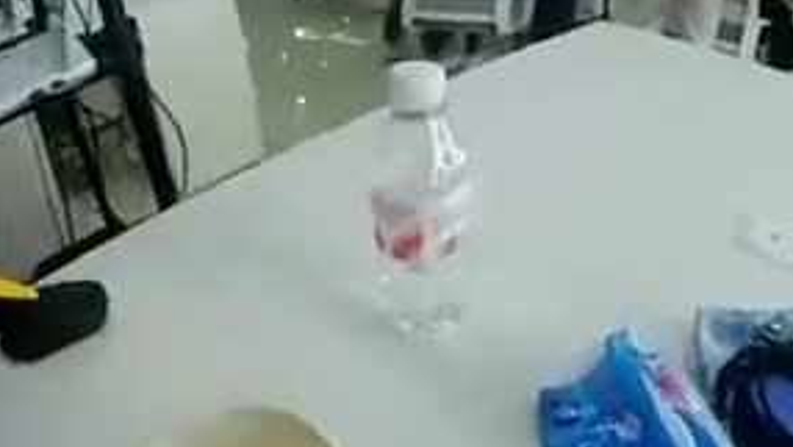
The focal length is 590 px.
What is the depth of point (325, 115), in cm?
277.1
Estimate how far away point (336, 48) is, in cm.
366.6
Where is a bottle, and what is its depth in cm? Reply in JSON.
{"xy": [420, 195], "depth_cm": 32.0}
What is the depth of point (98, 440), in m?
0.340
